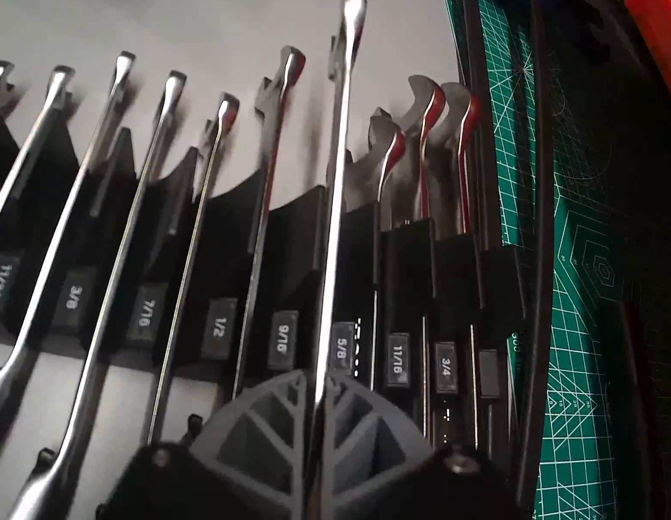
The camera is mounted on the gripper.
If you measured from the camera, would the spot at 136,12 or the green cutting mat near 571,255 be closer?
the spot at 136,12
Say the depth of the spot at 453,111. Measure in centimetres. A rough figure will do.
19 cm
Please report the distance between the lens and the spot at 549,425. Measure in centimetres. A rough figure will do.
17 cm
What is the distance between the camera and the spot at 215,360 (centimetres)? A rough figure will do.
11 cm
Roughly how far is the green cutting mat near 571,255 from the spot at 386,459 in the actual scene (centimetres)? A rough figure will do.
19 cm
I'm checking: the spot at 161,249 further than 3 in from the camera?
yes
